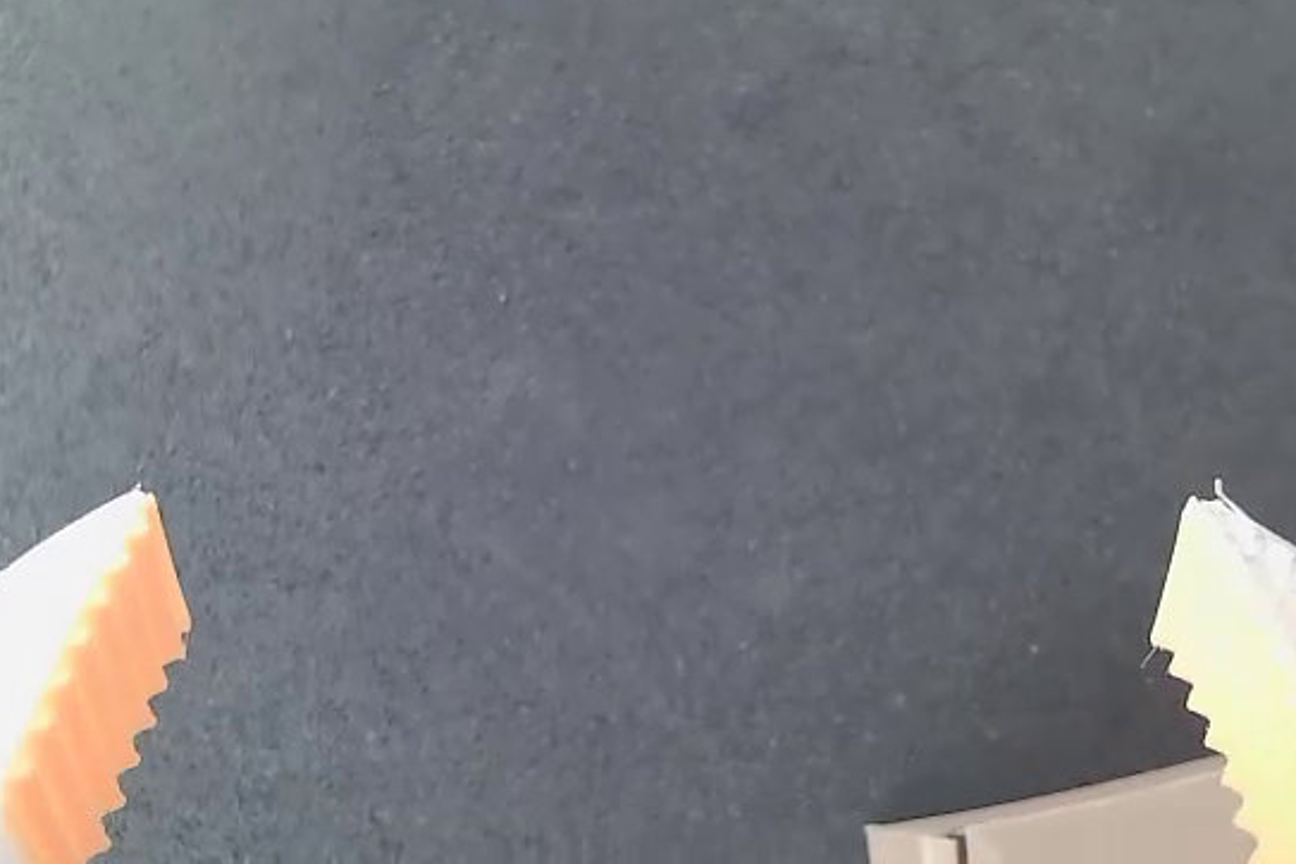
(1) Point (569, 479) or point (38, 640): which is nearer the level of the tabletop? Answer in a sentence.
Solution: The one that's lower is point (569, 479).
